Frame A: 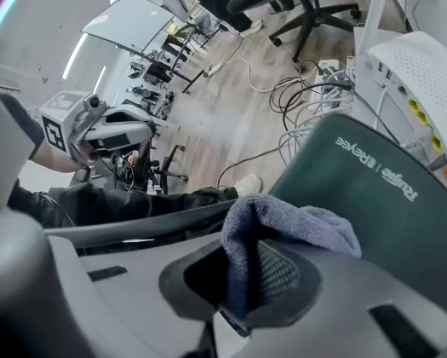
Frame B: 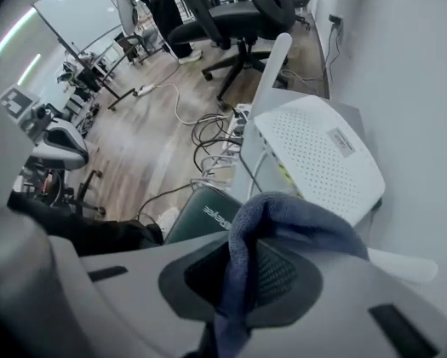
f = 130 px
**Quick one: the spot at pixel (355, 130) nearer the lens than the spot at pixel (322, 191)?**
No.

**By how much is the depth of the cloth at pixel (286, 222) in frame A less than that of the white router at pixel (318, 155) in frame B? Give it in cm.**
4.7 cm.

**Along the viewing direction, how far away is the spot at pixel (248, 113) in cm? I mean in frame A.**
Approx. 74.0 cm.

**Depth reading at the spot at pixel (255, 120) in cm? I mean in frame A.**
Approx. 69.0 cm.

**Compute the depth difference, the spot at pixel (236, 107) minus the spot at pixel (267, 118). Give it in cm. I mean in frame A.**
Approx. 20.6 cm.

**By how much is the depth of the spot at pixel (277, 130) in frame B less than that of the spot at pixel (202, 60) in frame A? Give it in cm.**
154.3 cm.

